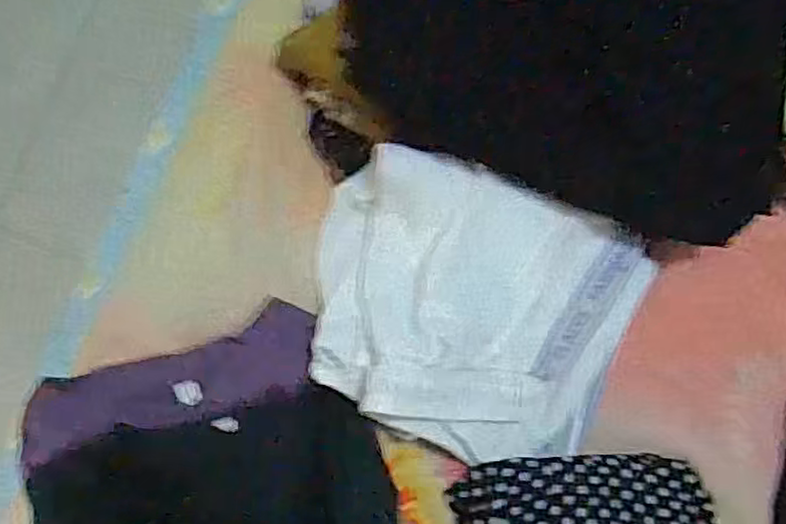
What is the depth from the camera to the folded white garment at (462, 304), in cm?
58.4
